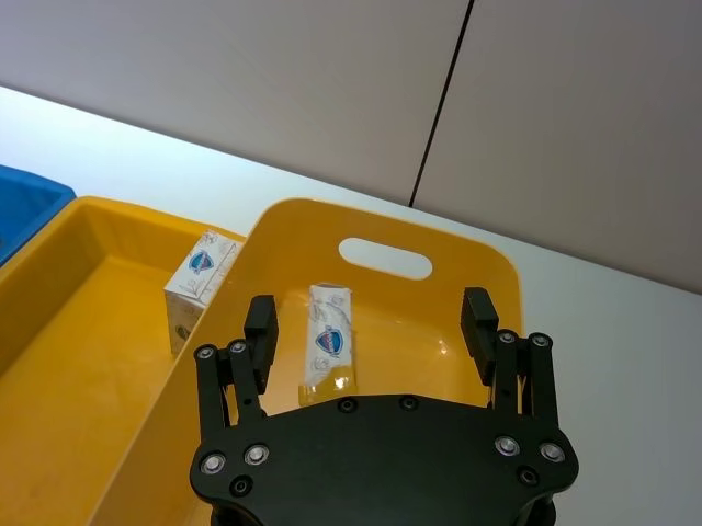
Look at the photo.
Taking pixel [46, 231] as the reference, pixel [619, 320] is farther away by 102 mm.
Taking pixel [486, 454] as the reference, pixel [343, 197] is farther away by 442 mm.
Taking the package located at [327, 334] as the reference, pixel [132, 354] is farther away by 81 mm.
Taking pixel [271, 288] as the reference, pixel [539, 239] is farther away by 148 mm.
Between the package located at [327, 334] and pixel [343, 197], the distance is 301 mm.
